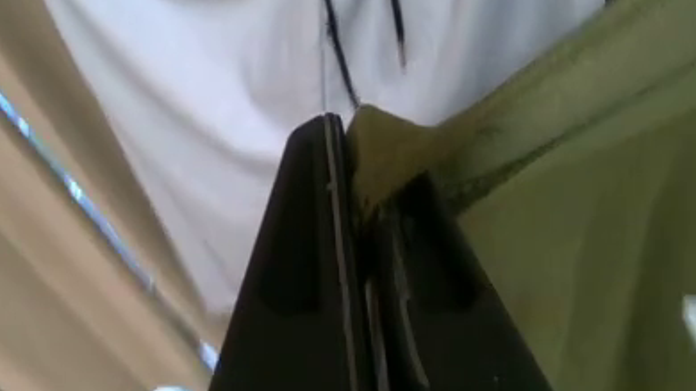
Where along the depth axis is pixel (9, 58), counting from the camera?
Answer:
53.4cm.
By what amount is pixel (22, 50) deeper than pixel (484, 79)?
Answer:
16.1cm.
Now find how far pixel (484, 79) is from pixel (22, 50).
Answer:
44.5cm.
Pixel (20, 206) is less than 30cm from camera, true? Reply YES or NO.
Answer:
NO.
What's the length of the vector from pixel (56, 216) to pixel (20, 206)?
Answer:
4.1cm.
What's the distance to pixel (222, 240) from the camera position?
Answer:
55.7cm.
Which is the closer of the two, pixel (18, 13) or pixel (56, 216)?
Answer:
Pixel (18, 13).
